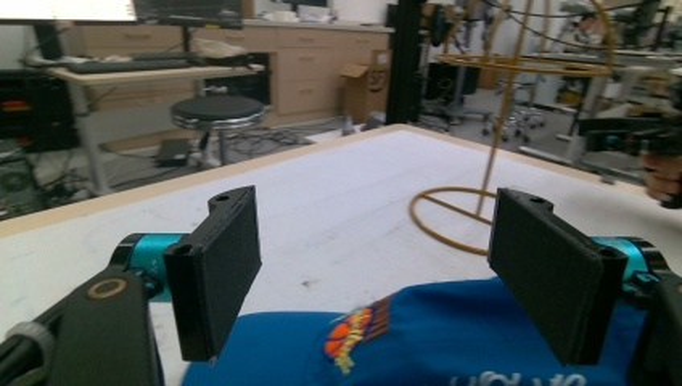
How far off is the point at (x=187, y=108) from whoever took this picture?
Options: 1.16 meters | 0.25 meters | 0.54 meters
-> 1.16 meters
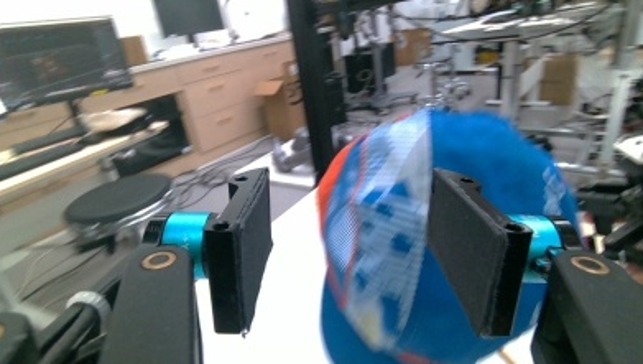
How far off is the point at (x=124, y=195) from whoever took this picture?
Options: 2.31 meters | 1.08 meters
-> 1.08 meters
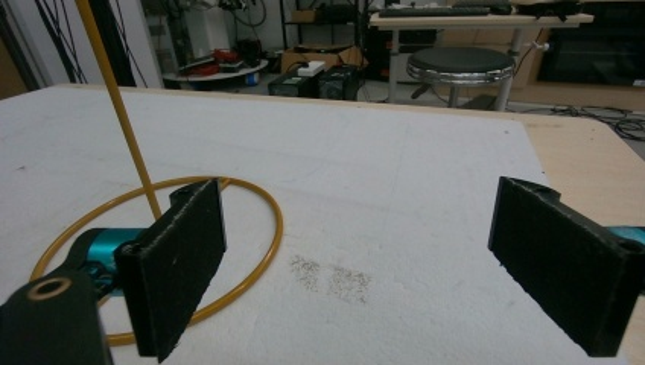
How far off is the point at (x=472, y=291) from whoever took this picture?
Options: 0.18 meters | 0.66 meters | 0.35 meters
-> 0.18 meters
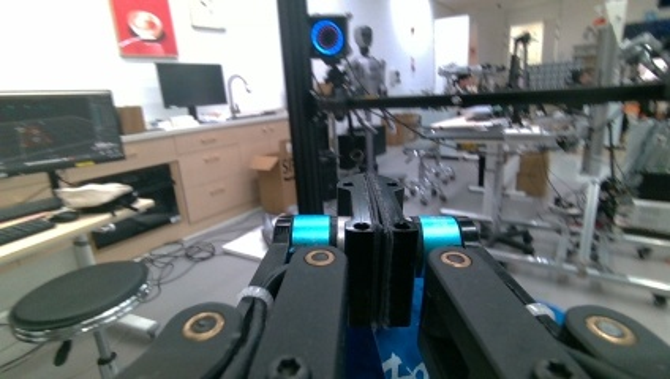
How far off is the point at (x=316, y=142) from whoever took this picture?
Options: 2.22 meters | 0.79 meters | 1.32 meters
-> 1.32 meters
